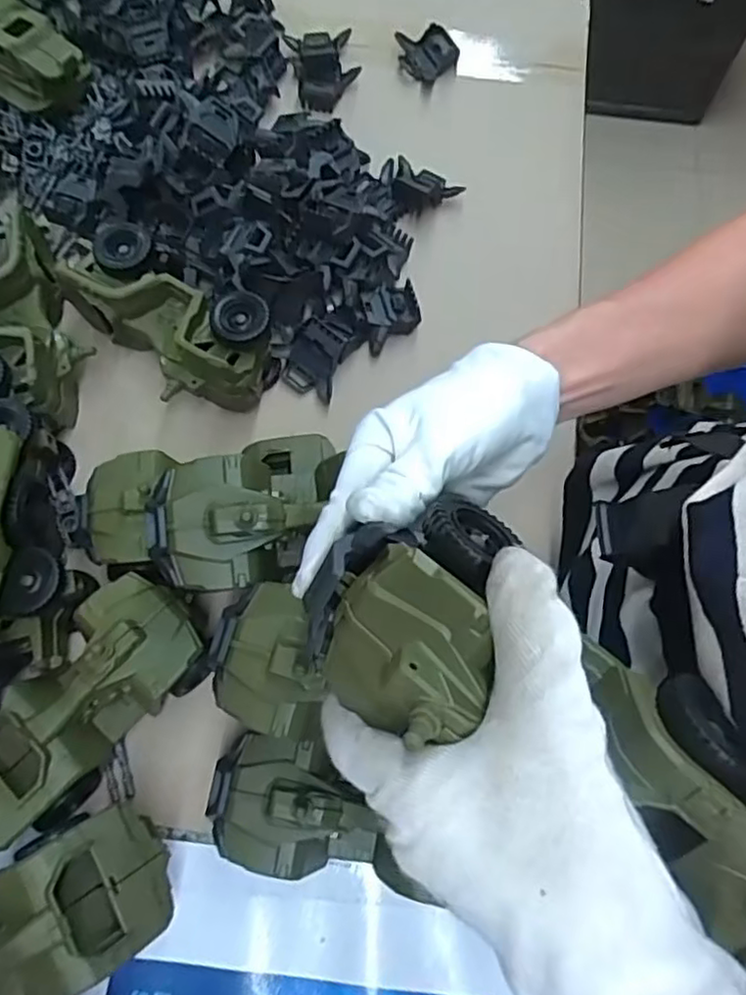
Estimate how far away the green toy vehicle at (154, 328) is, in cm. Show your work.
Opposite edges: (56, 259), (259, 404)
True size ≈ 19.8 cm
Apparent size = sqrt((259 - 56)^2 + (404 - 259)^2) = 249 px
Focal length ≈ 660 px
Distance = focal length * true size / apparent size = 660 * 19.8 / 249 = 52.5 cm
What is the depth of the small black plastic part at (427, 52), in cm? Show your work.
Opposite edges: (430, 24), (429, 90)
True size ≈ 6.7 cm
Apparent size = sqrt((430 - 429)^2 + (90 - 24)^2) = 66 px
Distance = focal length * true size / apparent size = 660 * 6.7 / 66 = 67.0 cm
